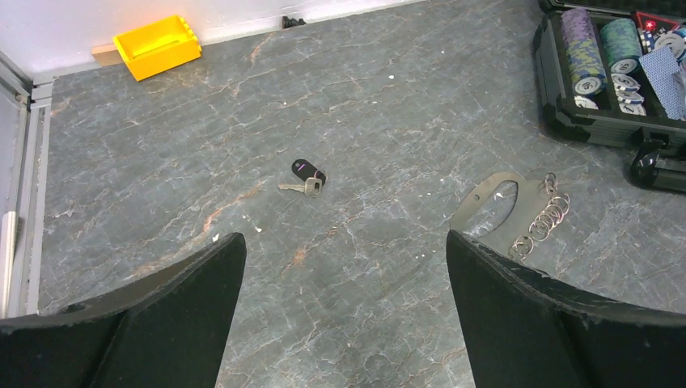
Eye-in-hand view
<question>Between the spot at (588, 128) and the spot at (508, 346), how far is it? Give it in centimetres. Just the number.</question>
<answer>42</answer>
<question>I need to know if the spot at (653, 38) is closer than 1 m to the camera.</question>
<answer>yes</answer>
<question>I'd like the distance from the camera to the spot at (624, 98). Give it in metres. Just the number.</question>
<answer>0.43</answer>
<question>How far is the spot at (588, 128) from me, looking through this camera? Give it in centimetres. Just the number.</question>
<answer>41</answer>
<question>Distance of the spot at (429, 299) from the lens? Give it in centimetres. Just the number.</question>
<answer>36</answer>
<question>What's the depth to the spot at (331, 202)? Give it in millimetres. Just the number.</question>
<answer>412</answer>
